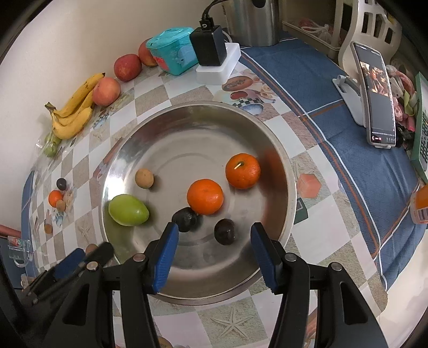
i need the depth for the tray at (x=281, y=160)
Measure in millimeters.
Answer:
149 mm from the camera.
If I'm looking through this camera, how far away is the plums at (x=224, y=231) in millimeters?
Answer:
Around 152 mm.
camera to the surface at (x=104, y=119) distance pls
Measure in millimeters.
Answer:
Roughly 283 mm.
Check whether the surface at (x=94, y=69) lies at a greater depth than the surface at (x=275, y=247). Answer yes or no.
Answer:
yes
